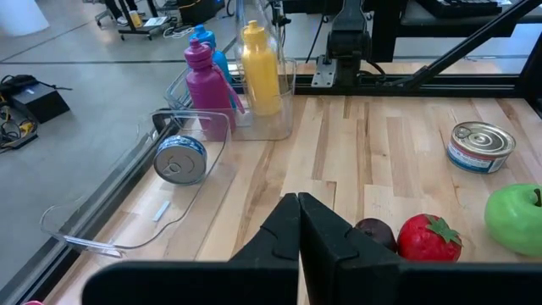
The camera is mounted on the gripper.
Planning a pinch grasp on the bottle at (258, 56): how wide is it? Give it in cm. about 7.0 cm
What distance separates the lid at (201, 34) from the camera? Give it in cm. about 52.8 cm
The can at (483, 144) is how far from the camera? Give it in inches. about 16.6 in
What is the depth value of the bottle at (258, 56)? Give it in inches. about 21.4 in
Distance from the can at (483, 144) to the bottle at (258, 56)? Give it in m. about 0.416 m
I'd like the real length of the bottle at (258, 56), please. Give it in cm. about 18.5 cm
